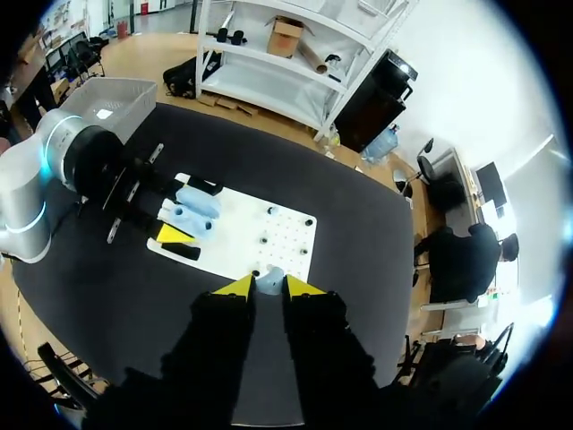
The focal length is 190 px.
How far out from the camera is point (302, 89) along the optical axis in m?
1.567

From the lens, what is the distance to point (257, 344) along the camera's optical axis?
0.271 m

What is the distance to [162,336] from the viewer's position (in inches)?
8.80

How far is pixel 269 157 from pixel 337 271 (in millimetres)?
290

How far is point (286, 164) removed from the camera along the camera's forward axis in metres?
0.423

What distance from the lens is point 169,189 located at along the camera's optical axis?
0.589 ft

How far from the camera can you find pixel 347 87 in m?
1.053

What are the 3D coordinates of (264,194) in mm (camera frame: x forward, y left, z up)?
(378, 22, 29)

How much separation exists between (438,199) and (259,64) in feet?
8.709

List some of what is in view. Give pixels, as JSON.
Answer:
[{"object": "small light blue earbud", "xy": [269, 279]}]

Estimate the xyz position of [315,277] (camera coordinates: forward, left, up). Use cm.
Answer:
(34.7, -7.8, -13.3)

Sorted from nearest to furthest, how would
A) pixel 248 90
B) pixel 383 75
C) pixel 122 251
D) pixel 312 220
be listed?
1. pixel 122 251
2. pixel 312 220
3. pixel 383 75
4. pixel 248 90

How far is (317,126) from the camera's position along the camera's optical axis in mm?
1430

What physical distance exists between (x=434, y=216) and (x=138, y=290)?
2.758 metres

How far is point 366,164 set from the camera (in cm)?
164.6

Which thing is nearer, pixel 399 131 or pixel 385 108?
pixel 385 108

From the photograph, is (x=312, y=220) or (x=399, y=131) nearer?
(x=312, y=220)

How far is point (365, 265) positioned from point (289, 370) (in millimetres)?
285
